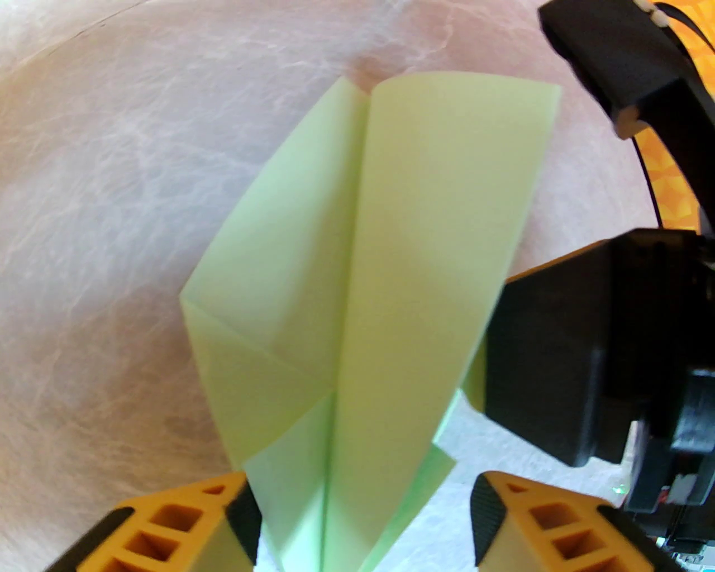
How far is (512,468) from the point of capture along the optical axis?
6.34 inches

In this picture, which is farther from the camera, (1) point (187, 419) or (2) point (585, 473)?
(2) point (585, 473)

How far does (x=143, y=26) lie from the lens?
0.086 m

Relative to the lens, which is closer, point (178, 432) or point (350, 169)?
point (178, 432)

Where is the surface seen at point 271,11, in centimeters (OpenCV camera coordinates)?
(-3.3, -11.5, 11.1)

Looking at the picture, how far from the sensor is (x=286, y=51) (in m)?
0.114

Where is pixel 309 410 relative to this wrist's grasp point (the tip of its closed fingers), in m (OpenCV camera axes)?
(-0.009, -0.012, 0.019)

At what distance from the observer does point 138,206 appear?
9.0cm

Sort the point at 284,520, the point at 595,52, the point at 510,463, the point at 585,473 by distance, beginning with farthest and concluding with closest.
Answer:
the point at 585,473 → the point at 510,463 → the point at 284,520 → the point at 595,52

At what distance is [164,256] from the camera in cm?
9.4

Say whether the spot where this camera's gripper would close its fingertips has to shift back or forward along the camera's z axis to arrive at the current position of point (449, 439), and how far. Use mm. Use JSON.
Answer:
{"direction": "forward", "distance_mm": 49}

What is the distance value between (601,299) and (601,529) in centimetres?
5.6

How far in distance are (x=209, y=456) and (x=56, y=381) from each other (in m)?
0.051

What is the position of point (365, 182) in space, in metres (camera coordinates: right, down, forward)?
(0.004, -0.040, 0.125)

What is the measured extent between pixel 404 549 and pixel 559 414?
0.289 ft

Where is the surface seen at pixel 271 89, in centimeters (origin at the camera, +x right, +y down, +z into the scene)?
(-2.9, -7.2, 11.1)

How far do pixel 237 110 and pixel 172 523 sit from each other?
0.390 ft

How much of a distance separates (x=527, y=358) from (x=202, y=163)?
11.1 centimetres

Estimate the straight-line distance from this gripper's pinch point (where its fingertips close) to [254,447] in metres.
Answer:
0.026

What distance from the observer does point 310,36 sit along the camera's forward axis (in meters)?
0.119

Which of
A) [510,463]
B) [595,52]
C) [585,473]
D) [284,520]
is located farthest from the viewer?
[585,473]

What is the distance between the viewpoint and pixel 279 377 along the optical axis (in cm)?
10.8

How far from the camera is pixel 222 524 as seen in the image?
0.204 ft

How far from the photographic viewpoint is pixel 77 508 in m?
0.072

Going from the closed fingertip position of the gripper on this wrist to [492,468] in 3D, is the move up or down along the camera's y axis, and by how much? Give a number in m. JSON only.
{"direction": "down", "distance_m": 0.033}

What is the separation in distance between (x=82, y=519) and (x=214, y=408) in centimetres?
6.2

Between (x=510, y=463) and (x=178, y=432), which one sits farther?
(x=510, y=463)
